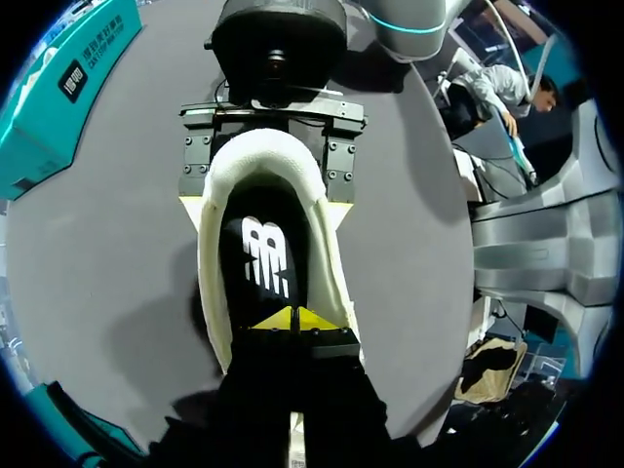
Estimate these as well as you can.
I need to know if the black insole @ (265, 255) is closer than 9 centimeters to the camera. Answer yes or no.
no
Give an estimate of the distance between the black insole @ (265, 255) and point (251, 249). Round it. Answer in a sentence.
The actual distance between the black insole @ (265, 255) and point (251, 249) is close to 1 centimeter.
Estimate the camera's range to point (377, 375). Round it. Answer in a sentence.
In camera coordinates, point (377, 375) has a depth of 20 centimeters.
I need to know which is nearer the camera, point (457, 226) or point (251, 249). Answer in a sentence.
Of point (457, 226) and point (251, 249), the shallower in depth is point (251, 249).
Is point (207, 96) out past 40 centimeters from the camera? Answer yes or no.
no
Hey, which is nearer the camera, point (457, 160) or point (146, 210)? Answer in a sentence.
In this photo, of point (457, 160) and point (146, 210), the one closer to the camera is point (146, 210).
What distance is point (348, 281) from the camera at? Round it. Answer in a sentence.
The camera is separated from point (348, 281) by 21 centimeters.
